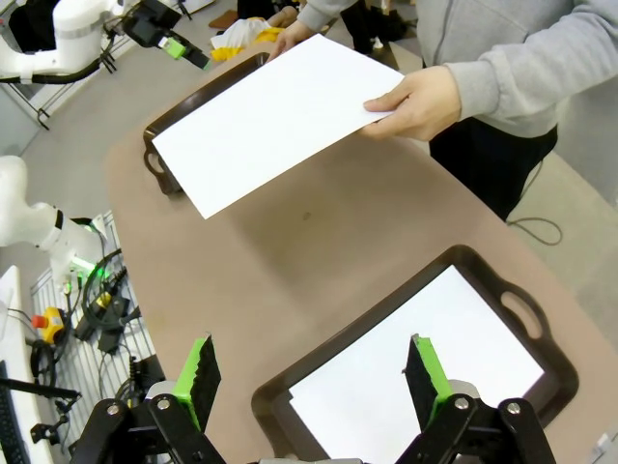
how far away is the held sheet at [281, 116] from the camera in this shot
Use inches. Somewhere near 16.6in.
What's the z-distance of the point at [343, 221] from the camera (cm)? It's about 57.0cm away.
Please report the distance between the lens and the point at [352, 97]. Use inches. Depth: 16.0in.
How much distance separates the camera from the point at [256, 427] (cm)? The point at [256, 427] sits about 46.0cm away.
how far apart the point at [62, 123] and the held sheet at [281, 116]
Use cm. Best guess: 389.5cm.
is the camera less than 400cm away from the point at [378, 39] yes
